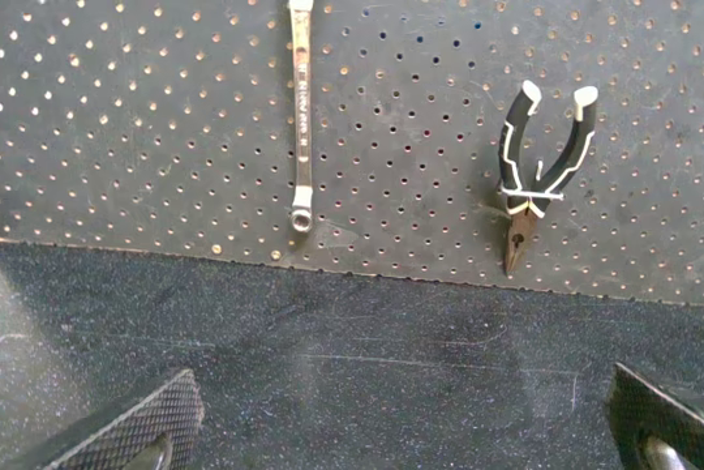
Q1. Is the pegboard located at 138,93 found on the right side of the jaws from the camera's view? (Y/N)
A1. N.

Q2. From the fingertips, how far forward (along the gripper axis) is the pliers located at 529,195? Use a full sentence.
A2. In the gripper's forward direction, the gap from the tips to the pliers located at 529,195 measures 21.8 cm.

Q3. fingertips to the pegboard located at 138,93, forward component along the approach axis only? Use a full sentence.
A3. The forward distance from the fingertips along the gripper's pointing direction to the pegboard located at 138,93 is 24.4 cm.

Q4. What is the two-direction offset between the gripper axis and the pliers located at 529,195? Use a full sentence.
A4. The sideways and vertical offset from the gripper's axis to the pliers located at 529,195 is 8.4 cm right and 3.4 cm down.

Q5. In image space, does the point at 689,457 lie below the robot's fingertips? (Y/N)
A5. Y.

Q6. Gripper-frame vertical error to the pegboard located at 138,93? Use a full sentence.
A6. The TCP, moving up or down in the gripper's own frame to center on the pegboard located at 138,93, needs to go 3.0 cm up.

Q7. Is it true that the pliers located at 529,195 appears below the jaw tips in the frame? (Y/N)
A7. N.

